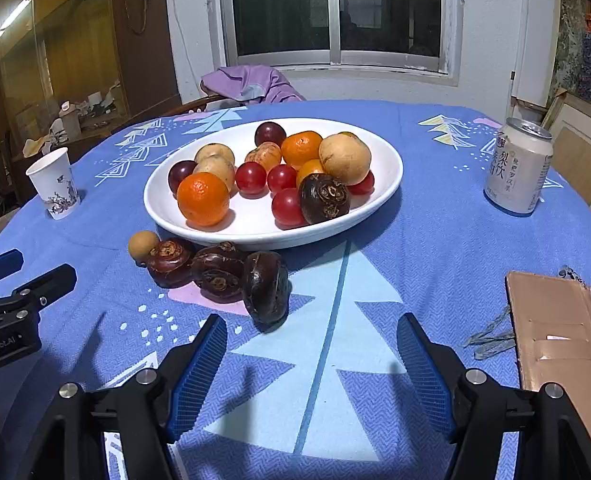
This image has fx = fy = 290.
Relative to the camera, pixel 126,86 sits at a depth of 0.960 m.
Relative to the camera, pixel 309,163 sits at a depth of 0.246 m.
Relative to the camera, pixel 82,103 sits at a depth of 1.268 m.
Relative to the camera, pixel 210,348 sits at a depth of 0.098 m.
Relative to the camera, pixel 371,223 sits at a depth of 0.248 m.
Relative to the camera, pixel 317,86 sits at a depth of 1.233 m.
